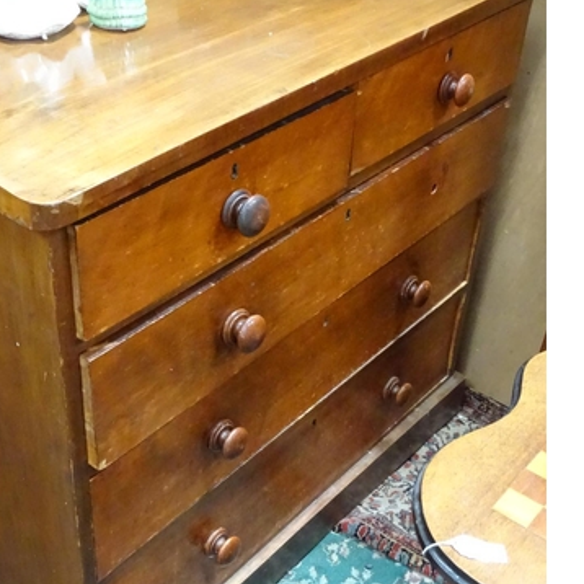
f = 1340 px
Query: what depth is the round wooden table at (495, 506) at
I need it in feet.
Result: ~6.3 ft
